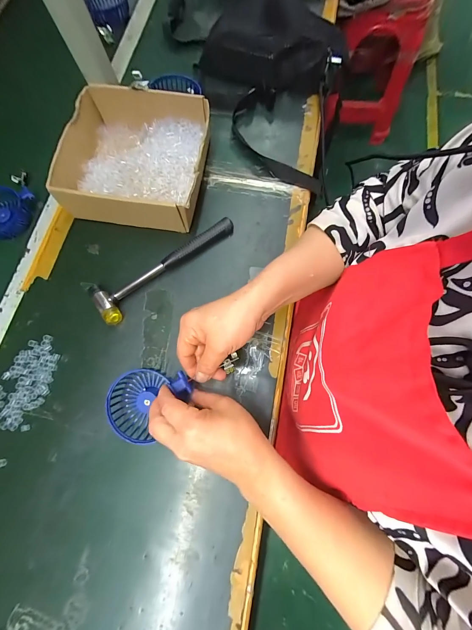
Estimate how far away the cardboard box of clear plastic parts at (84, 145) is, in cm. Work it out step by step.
Edges: (55, 150), (204, 170)
Real size ≈ 24.0 cm
Apparent size = sqrt((204 - 55)^2 + (170 - 150)^2) = 150 px
Focal length ≈ 260 px
Distance from the camera = focal length * real size / apparent size = 260 * 24.0 / 150 = 41.6 cm
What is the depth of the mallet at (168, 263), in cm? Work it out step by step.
Edges: (93, 303), (233, 231)
Real size ≈ 23.8 cm
Apparent size = sqrt((233 - 93)^2 + (303 - 231)^2) = 157 px
Distance from the camera = focal length * real size / apparent size = 260 * 23.8 / 157 = 39.4 cm
